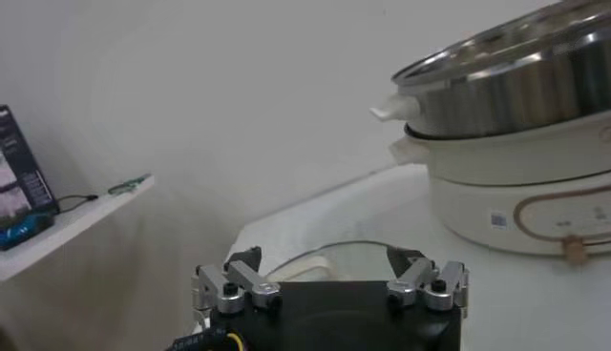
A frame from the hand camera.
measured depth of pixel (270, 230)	27.0in
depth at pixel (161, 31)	26.7in
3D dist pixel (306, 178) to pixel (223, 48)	13.7in
